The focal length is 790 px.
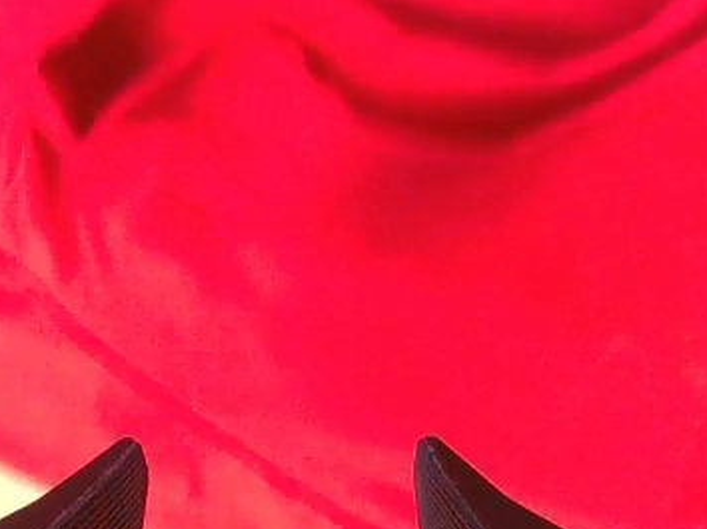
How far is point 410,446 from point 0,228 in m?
0.124

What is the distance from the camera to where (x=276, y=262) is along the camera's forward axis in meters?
0.189

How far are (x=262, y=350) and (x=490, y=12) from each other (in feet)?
0.329

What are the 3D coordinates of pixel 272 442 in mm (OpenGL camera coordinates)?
(-23, -51, -221)

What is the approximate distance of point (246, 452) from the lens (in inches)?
8.92

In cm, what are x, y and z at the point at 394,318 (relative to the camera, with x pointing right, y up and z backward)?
(1.0, -1.3, -18.9)

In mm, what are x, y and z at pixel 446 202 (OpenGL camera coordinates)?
(20, 13, -171)

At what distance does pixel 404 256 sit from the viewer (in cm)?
18.0

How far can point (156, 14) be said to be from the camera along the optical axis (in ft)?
0.544

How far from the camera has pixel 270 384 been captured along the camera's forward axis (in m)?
0.211

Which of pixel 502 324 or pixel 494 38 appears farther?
pixel 502 324

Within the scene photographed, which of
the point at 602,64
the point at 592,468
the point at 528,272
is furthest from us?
the point at 592,468

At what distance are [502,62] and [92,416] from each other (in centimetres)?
16.0

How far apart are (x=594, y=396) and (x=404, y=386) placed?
4.6cm

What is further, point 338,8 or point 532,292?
point 532,292

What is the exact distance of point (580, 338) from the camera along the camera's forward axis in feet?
0.589

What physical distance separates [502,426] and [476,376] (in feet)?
0.056

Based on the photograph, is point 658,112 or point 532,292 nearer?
point 658,112

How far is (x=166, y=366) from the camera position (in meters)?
0.217

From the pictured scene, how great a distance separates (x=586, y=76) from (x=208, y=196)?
0.086m

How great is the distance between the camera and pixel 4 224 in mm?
203

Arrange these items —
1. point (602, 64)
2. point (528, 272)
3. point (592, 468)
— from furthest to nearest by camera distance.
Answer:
1. point (592, 468)
2. point (528, 272)
3. point (602, 64)

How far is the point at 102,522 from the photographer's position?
0.113m
